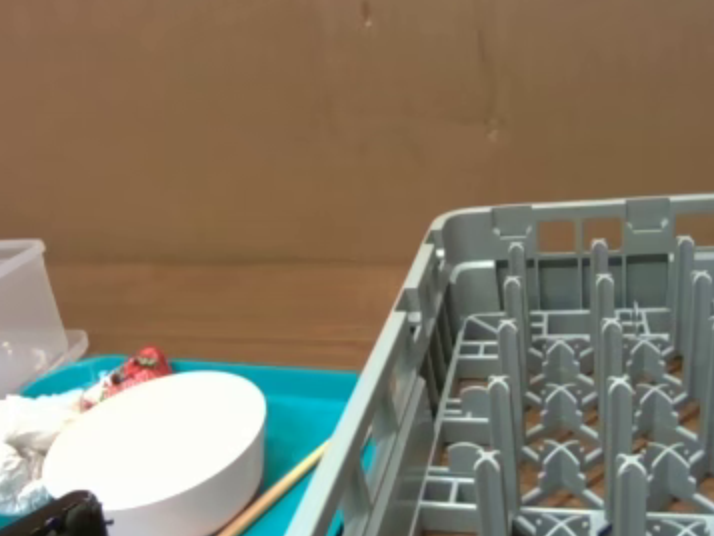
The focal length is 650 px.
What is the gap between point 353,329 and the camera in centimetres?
55.3

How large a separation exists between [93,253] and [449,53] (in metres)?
0.516

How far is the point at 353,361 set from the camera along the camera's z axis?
1.660 feet

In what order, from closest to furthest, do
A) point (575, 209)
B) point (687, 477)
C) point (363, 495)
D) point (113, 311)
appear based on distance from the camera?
1. point (363, 495)
2. point (687, 477)
3. point (575, 209)
4. point (113, 311)

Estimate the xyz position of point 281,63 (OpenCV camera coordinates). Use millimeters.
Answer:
(-70, -195, 633)

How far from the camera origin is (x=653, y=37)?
50.4 centimetres

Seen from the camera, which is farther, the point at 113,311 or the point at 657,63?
the point at 113,311

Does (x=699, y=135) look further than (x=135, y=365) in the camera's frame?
Yes

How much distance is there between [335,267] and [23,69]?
0.416 m

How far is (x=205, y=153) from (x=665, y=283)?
48.1 centimetres

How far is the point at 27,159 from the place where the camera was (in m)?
0.814

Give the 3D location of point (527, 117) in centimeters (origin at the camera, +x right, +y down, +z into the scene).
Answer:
(15.0, -13.3, 56.5)

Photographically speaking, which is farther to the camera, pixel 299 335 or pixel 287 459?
pixel 299 335

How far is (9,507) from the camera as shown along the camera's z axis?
0.377 m

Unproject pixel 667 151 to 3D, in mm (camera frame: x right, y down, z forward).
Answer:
(264, -100, 534)

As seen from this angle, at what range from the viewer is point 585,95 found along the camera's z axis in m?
0.541

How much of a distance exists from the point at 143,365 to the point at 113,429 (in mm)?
99

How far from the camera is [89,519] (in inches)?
3.63

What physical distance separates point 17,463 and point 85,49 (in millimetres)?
488

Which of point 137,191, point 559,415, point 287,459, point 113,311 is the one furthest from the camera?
point 137,191

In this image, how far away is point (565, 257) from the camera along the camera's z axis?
463mm

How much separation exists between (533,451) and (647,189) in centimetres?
30.5

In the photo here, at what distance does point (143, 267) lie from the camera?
31.00 inches
